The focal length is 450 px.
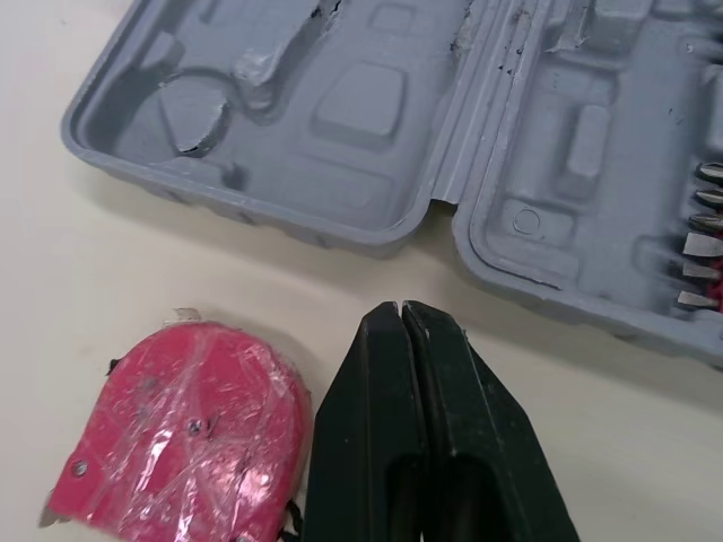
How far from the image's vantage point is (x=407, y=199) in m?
0.135

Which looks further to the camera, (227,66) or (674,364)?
(227,66)

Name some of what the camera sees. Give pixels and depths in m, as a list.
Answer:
- pink tape measure [180,429]: 0.111 m

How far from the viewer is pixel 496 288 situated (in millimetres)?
118

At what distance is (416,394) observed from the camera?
0.065 m

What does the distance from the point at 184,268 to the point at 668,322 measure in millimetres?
140

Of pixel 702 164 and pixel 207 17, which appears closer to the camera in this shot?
pixel 702 164

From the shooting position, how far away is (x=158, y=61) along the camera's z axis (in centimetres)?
16.1

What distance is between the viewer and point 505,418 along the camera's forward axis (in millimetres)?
64

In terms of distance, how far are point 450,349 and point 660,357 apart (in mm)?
84

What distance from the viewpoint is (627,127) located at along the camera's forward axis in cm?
13.6

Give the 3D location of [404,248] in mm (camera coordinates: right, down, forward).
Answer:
(13, -7, 137)

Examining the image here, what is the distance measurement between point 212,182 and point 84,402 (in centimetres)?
7.9

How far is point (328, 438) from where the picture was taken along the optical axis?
0.200 feet

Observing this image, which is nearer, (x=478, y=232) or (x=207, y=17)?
(x=478, y=232)

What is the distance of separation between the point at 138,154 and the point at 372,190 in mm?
83

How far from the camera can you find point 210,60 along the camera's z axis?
165 mm

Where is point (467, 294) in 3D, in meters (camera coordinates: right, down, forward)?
(0.030, 0.007, 0.132)
